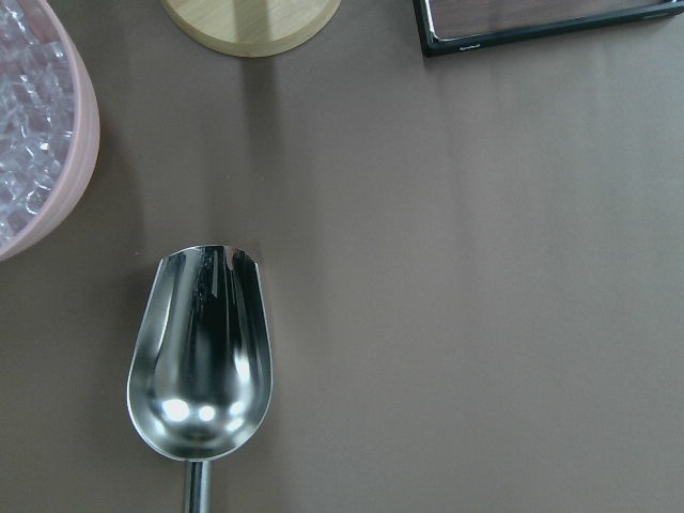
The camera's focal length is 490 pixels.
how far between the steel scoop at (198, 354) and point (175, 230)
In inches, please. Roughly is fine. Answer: About 4 in
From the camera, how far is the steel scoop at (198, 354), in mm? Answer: About 349 mm
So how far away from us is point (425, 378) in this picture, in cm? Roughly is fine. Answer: About 39 cm
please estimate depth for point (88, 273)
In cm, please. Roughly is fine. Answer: About 38 cm
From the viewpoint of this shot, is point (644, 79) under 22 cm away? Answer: No
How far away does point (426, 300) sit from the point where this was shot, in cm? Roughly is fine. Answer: About 39 cm
